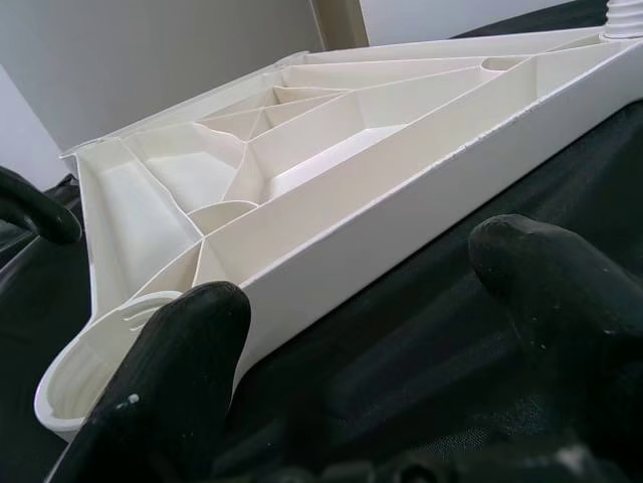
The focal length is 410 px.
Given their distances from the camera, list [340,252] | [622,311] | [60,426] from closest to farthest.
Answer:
[622,311]
[60,426]
[340,252]

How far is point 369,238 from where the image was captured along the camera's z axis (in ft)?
0.480

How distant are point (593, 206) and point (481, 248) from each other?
92 millimetres

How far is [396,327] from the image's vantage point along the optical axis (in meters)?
0.142

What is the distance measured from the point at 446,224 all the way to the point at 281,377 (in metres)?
0.089

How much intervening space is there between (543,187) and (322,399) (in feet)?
0.423

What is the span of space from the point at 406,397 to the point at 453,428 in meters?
0.016

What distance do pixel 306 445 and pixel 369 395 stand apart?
2.3cm

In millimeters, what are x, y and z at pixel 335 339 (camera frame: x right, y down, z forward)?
(5, 36, 143)

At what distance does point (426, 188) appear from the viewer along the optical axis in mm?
151

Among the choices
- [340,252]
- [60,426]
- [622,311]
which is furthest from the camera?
[340,252]

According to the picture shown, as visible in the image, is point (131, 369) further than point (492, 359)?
No

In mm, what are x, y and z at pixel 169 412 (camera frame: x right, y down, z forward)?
(-24, 28, 64)

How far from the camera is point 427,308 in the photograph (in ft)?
0.477

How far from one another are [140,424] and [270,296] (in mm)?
74

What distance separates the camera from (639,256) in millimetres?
131

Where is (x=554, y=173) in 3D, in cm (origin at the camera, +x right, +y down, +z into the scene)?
(10.4, -2.8, 18.1)

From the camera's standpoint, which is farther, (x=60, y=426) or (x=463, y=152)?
(x=463, y=152)

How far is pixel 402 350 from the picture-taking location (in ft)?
0.441

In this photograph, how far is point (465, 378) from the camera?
120 mm

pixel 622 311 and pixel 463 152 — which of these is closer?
pixel 622 311

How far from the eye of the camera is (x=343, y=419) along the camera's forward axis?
12.0cm

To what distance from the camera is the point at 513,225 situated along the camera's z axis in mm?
90
